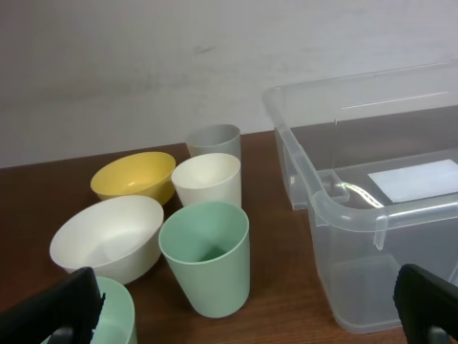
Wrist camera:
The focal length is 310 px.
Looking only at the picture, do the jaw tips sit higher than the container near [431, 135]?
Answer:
No.
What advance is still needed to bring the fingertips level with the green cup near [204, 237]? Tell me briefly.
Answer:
Close to 0.167 m.
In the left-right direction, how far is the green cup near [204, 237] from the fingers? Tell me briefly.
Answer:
Should be 0.044 m to the left.
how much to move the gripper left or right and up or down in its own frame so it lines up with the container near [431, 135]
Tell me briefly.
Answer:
You'd move 0.259 m to the right and 0.074 m down.
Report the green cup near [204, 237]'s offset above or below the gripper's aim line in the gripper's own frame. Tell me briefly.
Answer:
The gripper should go 0.113 m down.
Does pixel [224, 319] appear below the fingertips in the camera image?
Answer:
Yes.
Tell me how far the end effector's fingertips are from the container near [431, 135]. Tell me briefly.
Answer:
It's 0.443 m.
